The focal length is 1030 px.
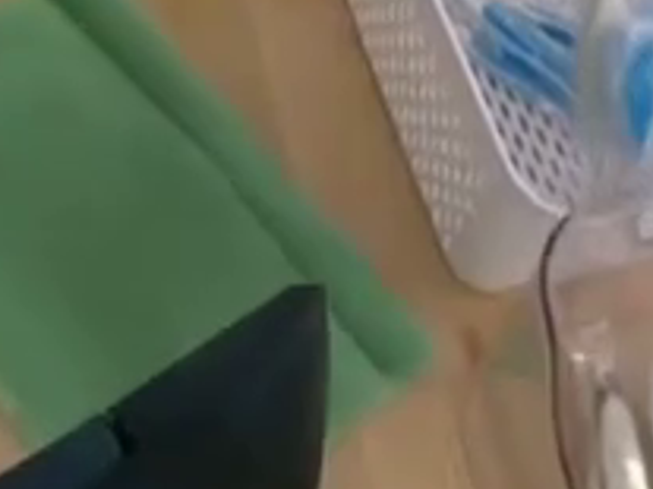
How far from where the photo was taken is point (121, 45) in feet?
1.203

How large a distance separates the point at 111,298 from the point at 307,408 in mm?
252

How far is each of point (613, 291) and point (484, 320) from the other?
53 millimetres

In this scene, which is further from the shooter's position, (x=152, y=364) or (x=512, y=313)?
(x=512, y=313)

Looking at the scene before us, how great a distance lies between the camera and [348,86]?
0.396 metres

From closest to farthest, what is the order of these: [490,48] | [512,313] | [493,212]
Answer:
[493,212], [512,313], [490,48]

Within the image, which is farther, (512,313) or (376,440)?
(512,313)

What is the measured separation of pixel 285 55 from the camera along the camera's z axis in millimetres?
396

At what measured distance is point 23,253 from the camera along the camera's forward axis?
34.0 centimetres

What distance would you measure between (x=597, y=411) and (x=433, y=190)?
9.7 centimetres

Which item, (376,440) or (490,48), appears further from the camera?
(490,48)

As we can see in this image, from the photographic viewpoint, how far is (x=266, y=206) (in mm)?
351

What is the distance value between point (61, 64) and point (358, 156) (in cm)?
10.9

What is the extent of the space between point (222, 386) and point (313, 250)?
0.885 feet

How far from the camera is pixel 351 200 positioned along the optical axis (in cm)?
37.6

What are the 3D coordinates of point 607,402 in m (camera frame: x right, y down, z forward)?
(0.100, 0.055, 0.360)

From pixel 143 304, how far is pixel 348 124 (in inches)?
4.13

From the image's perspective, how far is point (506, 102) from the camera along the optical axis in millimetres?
403

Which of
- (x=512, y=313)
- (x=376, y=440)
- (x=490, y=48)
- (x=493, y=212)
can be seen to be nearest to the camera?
(x=493, y=212)

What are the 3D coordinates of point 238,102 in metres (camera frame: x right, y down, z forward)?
(-0.032, -0.053, 0.384)

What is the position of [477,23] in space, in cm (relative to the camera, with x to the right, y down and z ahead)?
(6.1, -8.8, 39.9)

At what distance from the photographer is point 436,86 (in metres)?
0.333

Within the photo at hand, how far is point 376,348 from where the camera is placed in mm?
348
